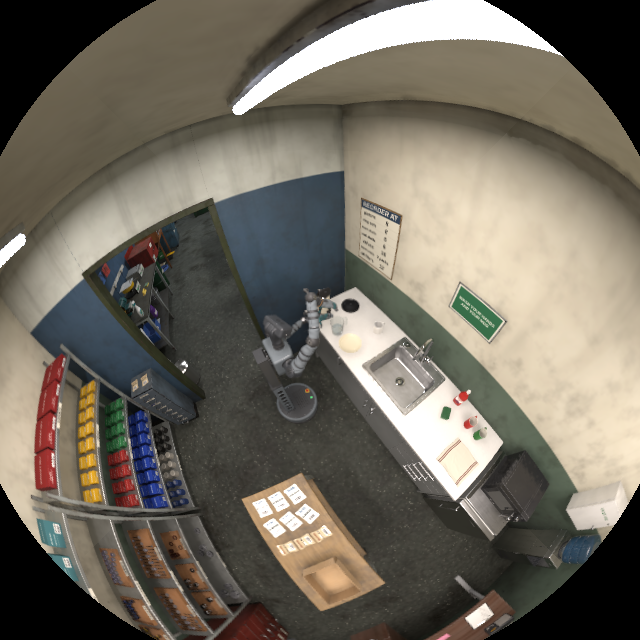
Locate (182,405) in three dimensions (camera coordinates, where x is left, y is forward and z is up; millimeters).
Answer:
(1582, 2010, -984)

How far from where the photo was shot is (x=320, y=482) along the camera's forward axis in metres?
1.803

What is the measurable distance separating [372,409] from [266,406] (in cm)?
134.9

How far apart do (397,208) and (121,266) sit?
15.251ft

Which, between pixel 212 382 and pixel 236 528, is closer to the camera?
pixel 236 528

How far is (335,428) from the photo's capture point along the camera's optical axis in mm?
2194

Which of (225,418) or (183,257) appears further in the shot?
(183,257)

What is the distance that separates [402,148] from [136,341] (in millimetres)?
2517

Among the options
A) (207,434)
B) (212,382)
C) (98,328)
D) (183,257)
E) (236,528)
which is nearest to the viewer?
(98,328)

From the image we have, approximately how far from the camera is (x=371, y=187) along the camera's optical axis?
54.12 inches

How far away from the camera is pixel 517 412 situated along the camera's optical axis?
3.063 ft

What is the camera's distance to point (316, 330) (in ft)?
4.024

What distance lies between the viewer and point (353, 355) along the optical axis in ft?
5.780

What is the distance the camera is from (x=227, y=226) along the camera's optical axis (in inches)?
54.01

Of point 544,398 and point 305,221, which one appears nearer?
point 544,398

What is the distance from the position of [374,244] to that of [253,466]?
100.09 inches

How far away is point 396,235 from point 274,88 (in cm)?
129.0

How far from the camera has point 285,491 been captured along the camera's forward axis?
3.720 ft

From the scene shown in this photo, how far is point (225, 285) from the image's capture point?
3.980 m

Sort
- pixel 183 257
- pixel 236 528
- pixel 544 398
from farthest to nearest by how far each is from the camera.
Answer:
pixel 183 257 > pixel 236 528 > pixel 544 398

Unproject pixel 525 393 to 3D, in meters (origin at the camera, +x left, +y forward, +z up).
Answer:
(-1.279, 0.857, -0.457)

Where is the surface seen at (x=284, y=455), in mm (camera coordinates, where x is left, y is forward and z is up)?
(386, 2015, -1472)

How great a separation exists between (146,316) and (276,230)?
2.282 metres
